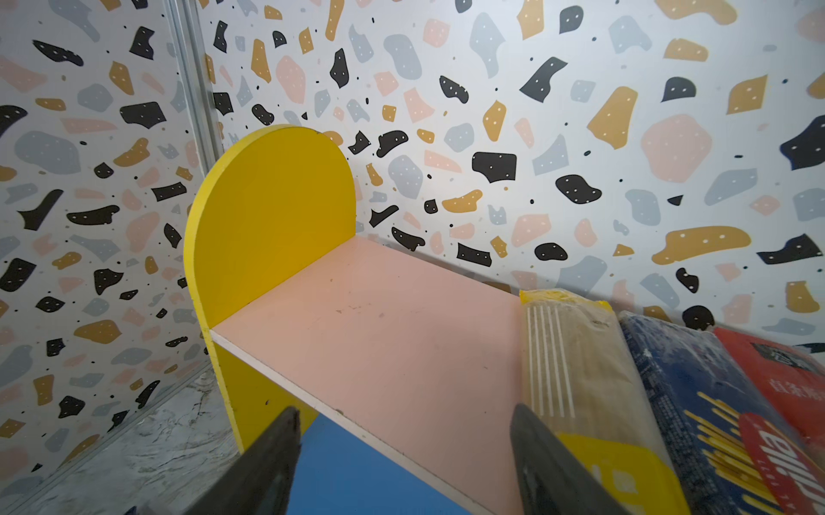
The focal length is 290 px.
How far forward along the approach axis does the Barilla packet at (x=746, y=469) sit relative to the gripper's fingertips in mm? A rough figure will do. Use a full sentence.
Projected onto the approach axis, the distance from the fingertips to the Barilla packet at (x=746, y=469) comes to 24 millimeters.
I need to line up with the Barilla packet at (x=746, y=469). How far sideways in mm? A rough figure will do. Use a full sentence.
The sideways correction needed to align the end effector with the Barilla packet at (x=746, y=469) is 178 millimeters right.
quick one: wrist camera frame, up or down for the fingers to point at the Barilla packet at (x=746, y=469)
Use a full sentence.
To point straight at the Barilla packet at (x=746, y=469), the robot's hand shifts in its camera picture down.
